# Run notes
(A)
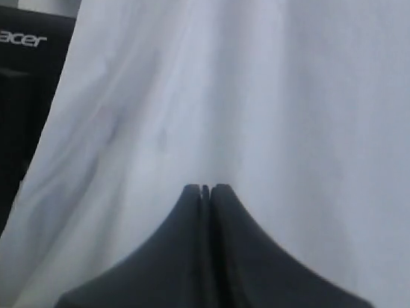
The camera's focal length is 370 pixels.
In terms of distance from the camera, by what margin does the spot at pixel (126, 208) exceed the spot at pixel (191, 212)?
53.4 centimeters.
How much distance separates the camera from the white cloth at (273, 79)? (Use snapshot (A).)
65.1 centimeters.
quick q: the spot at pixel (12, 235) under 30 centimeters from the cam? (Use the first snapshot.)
No.
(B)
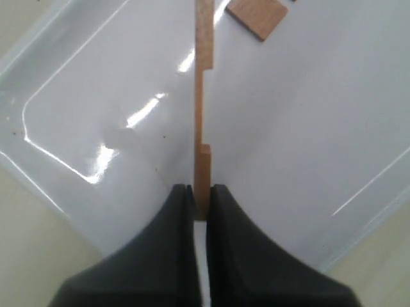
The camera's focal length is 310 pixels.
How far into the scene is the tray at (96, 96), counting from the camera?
16.2 centimeters.
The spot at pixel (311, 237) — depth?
17.8 centimeters.
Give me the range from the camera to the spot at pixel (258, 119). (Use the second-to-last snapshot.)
65.3 centimeters.
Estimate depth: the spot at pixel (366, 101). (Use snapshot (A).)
66.8 centimeters.
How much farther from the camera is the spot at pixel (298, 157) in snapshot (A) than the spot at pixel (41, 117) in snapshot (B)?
51.2 centimeters.
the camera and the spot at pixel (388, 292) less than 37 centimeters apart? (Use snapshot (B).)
Yes.
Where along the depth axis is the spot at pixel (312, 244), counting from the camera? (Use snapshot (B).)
17.8 centimeters.
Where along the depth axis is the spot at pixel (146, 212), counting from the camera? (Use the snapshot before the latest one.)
63.7 centimeters.
